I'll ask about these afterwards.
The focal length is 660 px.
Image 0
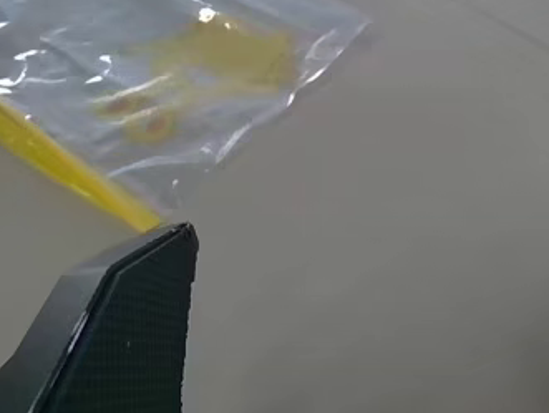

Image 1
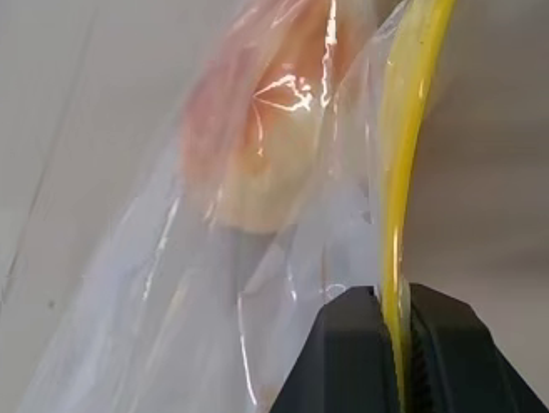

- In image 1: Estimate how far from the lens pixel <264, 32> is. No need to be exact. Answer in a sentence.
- From where the picture was taken, pixel <264, 32> is about 19 centimetres away.
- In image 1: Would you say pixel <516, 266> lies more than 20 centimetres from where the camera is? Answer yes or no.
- no
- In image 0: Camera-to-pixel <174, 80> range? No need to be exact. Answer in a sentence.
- The distance from the camera to pixel <174, 80> is 27 centimetres.
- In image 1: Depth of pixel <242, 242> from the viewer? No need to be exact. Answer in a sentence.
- The camera is separated from pixel <242, 242> by 19 centimetres.
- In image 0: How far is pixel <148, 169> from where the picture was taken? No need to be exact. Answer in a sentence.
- The camera depth at pixel <148, 169> is 24 centimetres.
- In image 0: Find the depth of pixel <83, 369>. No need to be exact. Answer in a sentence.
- Along the camera's viewing axis, pixel <83, 369> is 7 centimetres out.
